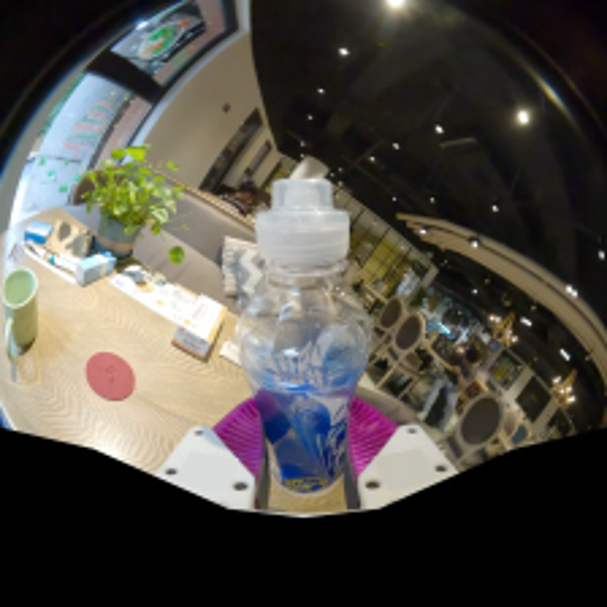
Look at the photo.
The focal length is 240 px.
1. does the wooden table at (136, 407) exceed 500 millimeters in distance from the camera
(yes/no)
no
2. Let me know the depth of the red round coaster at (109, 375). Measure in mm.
250 millimeters
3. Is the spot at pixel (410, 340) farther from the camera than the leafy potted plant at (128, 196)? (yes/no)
yes
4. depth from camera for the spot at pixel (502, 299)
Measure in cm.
396.5 centimeters
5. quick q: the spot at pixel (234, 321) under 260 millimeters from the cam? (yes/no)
no
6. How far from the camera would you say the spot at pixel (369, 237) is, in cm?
586.4 centimeters
